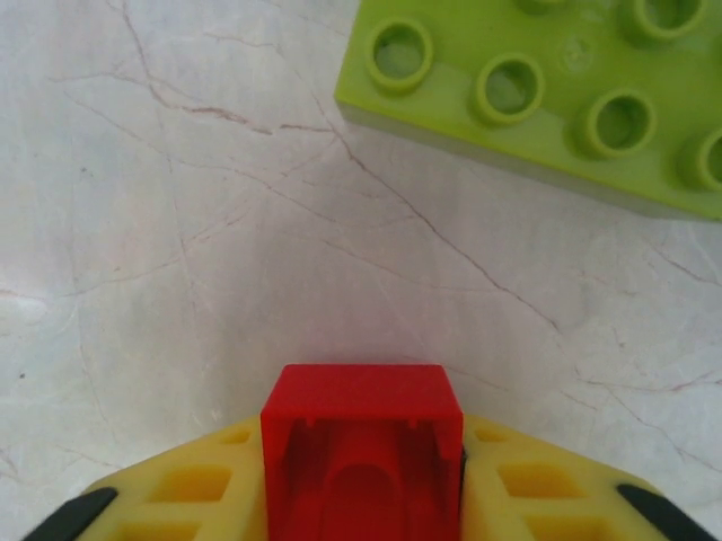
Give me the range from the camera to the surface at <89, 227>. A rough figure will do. 9 cm
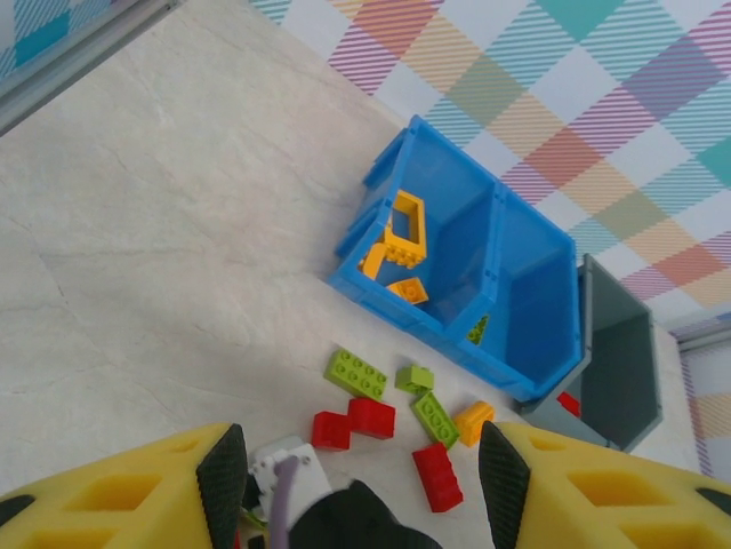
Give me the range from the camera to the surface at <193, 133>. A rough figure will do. 51 cm
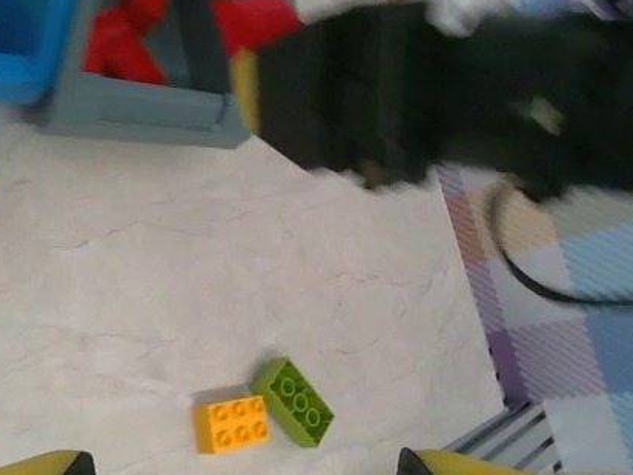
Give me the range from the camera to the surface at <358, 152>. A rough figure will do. 23 cm
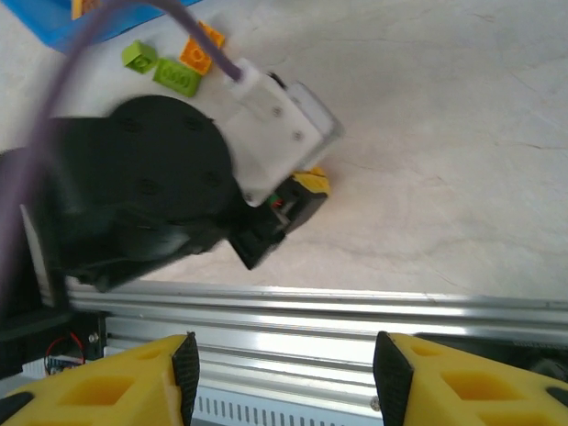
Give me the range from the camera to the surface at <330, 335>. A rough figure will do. 35 cm
